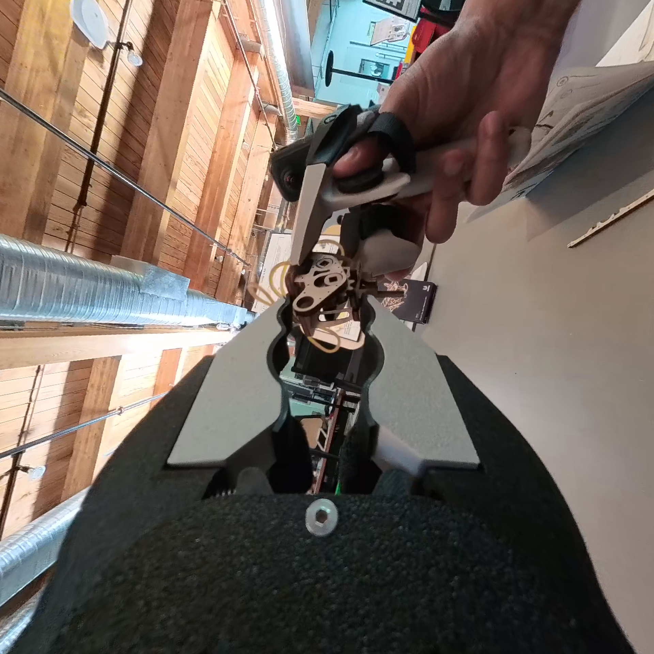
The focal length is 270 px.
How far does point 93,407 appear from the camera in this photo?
3.141 meters

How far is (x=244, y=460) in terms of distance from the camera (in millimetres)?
64

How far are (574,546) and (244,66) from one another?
6.103 m

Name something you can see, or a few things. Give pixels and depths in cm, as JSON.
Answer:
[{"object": "dark box", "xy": [416, 300], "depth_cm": 61.8}, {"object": "grey table", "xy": [530, 389], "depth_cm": 26.0}, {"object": "ply strip", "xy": [608, 219], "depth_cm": 21.6}]

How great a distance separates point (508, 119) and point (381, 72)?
21.655 ft

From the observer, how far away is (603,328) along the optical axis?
0.204 metres

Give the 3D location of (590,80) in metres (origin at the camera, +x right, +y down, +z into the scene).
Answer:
(0.194, -0.181, 0.202)

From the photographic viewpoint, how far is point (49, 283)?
1.656 m

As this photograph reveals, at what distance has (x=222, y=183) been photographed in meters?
4.349

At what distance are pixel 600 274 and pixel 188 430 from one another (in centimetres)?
29.8

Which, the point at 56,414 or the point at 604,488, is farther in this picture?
the point at 56,414

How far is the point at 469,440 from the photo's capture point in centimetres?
6.7

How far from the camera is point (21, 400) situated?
248.7 centimetres

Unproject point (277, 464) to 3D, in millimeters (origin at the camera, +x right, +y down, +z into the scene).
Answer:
(-16, 43, 87)

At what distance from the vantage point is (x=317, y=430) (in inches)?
107.31

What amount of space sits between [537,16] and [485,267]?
0.293m

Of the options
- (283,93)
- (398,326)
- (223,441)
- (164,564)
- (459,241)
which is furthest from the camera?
(283,93)

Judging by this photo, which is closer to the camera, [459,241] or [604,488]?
[604,488]
